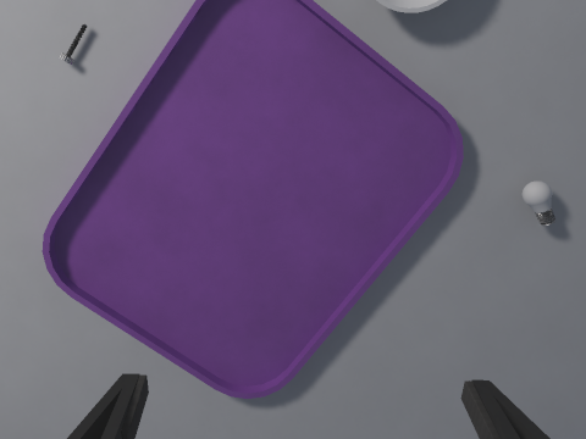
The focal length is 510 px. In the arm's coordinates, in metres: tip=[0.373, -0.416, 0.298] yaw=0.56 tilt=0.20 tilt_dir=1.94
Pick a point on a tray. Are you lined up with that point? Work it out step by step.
Tray: pixel (252, 192)
Where the gripper would land: (268, 193)
Gap right in the image ≈ -0.012 m
Gap up in the image ≈ 0.002 m
Image right, in the arm's axes = (cos(yaw), sin(yaw)) = (cos(0.56), sin(0.56)) = (0.847, 0.531)
Image up, in the arm's axes = (-sin(yaw), cos(yaw)) = (-0.531, 0.847)
Move = gap right * image right + gap up * image up = -0.012 * (0.847, 0.531) + 0.002 * (-0.531, 0.847) = (-0.011, -0.005) m
Target = tip + move = (0.373, -0.416) + (-0.011, -0.005) = (0.362, -0.421) m
Length of the move = sqrt((-0.011)^2 + (-0.005)^2) = 0.012 m
Lined up (within 0.02 m)? 0.012 < 0.02, so yes
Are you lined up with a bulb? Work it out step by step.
Bulb: pixel (540, 201)
Where the gripper would land: (268, 193)
Gap right in the image ≈ 0.201 m
Gap up in the image ≈ -0.002 m
Image right, in the arm's axes = (cos(yaw), sin(yaw)) = (cos(0.56), sin(0.56)) = (0.847, 0.531)
Image up, in the arm's axes = (-sin(yaw), cos(yaw)) = (-0.531, 0.847)
Move = gap right * image right + gap up * image up = 0.201 * (0.847, 0.531) + (-0.002) * (-0.531, 0.847) = (0.171, 0.105) m
Target = tip + move = (0.373, -0.416) + (0.171, 0.105) = (0.544, -0.311) m
Length of the move = sqrt(0.171^2 + 0.105^2) = 0.201 m
Lined up (within 0.02 m)? 0.201 >= 0.02, so no
